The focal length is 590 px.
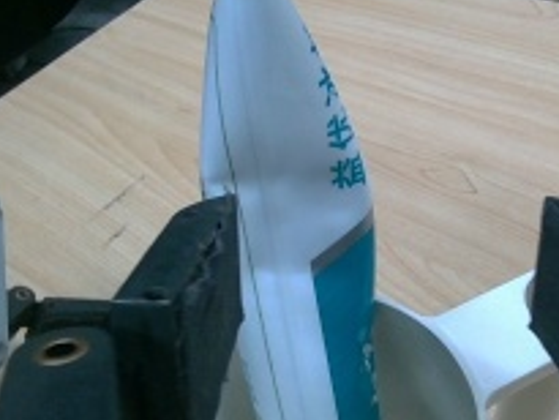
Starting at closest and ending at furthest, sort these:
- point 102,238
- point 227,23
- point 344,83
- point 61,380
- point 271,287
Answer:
point 61,380 < point 227,23 < point 271,287 < point 102,238 < point 344,83

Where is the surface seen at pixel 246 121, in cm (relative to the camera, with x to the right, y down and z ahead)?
(-0.5, -1.4, 9.8)

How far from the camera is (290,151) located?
10.1cm

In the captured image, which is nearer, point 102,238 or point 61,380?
point 61,380

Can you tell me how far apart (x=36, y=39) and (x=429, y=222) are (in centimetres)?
149.9

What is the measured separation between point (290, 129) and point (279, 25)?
0.02m

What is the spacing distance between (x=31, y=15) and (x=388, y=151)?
142.6 cm

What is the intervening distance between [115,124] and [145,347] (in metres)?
0.33

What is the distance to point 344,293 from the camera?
0.416 feet

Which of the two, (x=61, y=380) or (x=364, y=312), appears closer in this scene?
(x=61, y=380)

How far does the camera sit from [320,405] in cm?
13.6

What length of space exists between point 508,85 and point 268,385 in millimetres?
271

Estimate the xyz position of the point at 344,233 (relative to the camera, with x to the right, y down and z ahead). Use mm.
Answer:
(13, 4, 113)

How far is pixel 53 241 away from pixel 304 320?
9.30 inches

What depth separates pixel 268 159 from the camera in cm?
10.1

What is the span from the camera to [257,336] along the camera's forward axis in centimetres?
12.9

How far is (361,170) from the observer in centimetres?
10.9

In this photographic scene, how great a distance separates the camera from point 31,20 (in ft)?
4.96

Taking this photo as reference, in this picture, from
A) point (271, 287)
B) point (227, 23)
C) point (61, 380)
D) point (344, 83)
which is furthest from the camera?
point (344, 83)

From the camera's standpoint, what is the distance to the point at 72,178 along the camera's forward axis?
1.164ft

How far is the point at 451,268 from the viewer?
26.5cm

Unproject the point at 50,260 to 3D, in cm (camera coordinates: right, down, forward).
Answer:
(-11.6, 2.6, 31.5)
